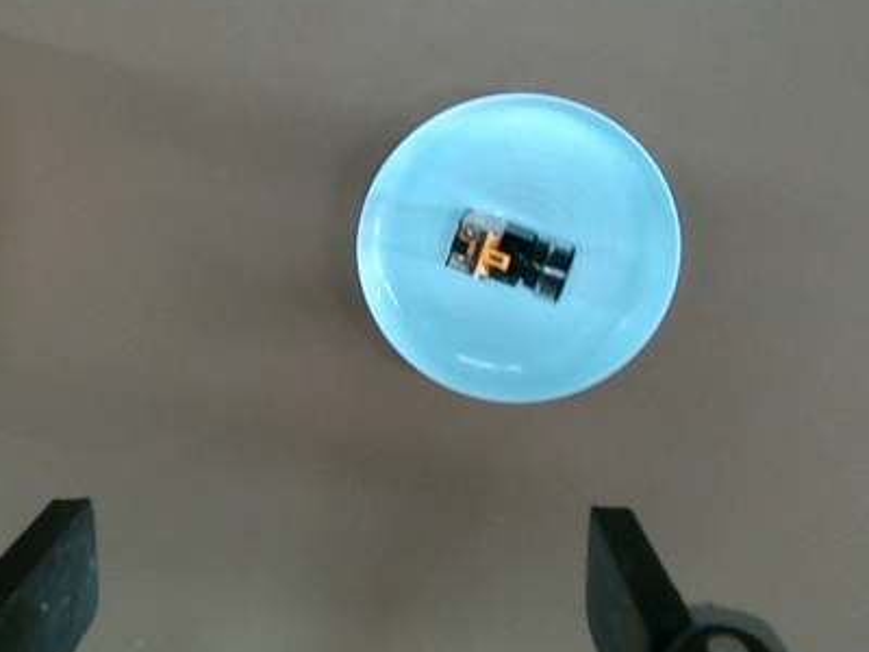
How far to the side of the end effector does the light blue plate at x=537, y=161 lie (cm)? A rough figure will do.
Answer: right by 9
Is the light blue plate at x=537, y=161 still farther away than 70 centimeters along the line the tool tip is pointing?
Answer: no
